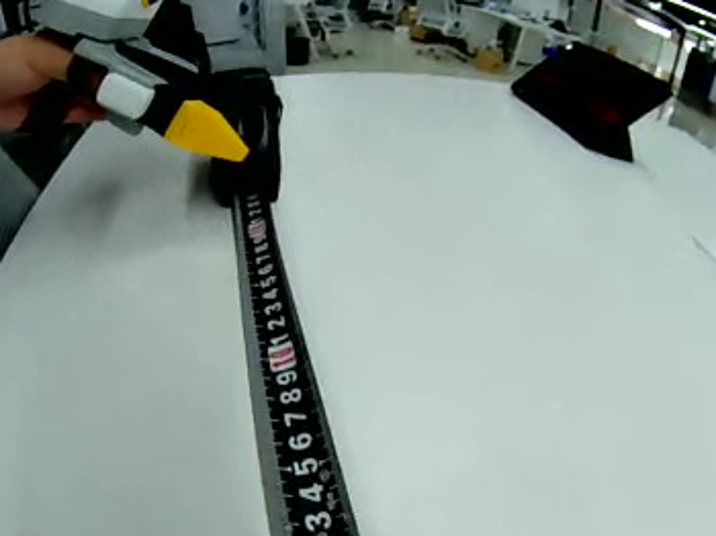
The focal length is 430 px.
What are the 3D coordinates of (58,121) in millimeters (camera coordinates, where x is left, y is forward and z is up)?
(213, 252, 123)

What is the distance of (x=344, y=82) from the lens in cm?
54.2

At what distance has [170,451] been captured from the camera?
0.15 m

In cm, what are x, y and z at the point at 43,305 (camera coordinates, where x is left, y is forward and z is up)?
(18.7, 21.1, -1.2)

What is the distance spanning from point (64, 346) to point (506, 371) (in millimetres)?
222

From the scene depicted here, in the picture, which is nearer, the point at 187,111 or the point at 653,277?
the point at 187,111

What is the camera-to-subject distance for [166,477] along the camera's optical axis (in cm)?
13.8

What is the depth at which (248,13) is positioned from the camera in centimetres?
118.3

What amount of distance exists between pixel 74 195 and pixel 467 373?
0.35 m

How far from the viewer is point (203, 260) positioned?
0.24m

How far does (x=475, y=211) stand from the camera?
11.43 inches

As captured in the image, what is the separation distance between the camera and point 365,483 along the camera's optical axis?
0.469ft

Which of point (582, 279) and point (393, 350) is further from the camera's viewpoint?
point (582, 279)

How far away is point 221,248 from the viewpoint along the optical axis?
251 mm

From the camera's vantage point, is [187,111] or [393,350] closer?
[393,350]

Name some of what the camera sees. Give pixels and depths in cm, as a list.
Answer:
- case (252, 117): 26.7 cm
- blade (291, 404): 15.6 cm

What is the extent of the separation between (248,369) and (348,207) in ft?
0.47

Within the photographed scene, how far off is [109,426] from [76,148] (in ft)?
1.33
